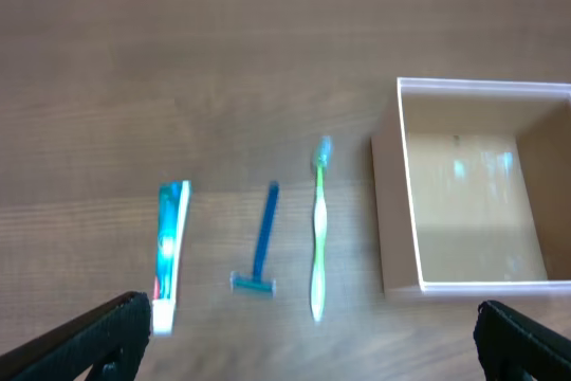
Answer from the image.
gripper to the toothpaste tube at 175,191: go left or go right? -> Left.
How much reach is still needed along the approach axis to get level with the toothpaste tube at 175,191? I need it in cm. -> 25.4 cm.
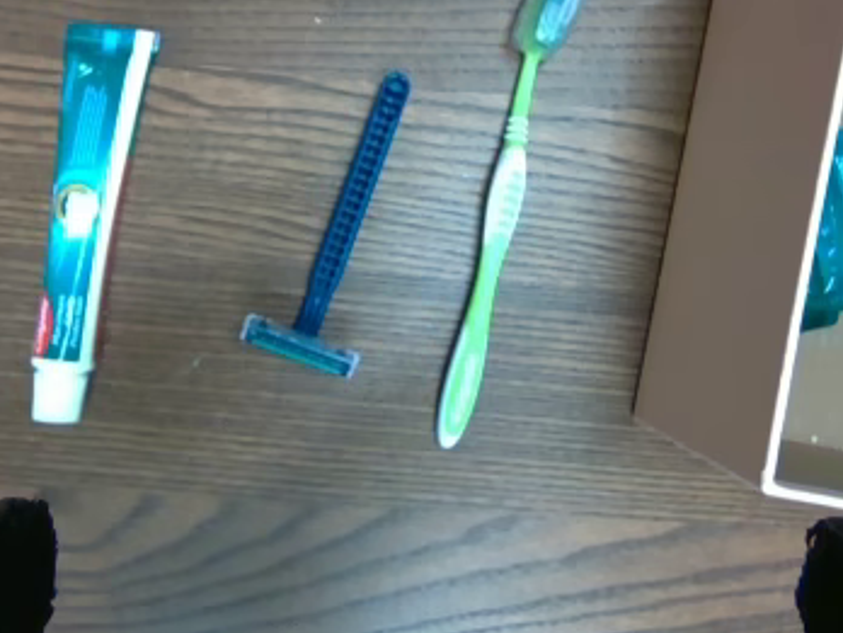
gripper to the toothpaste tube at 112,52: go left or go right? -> Left.
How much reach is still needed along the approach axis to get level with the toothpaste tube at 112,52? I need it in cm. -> 22.1 cm.
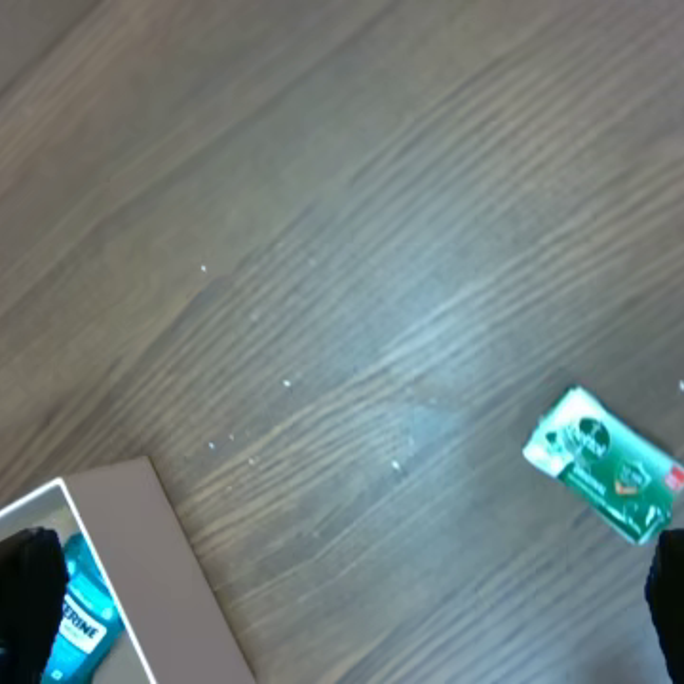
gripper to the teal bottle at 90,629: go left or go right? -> Left.
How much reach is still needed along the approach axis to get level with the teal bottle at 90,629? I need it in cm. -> 24.0 cm.
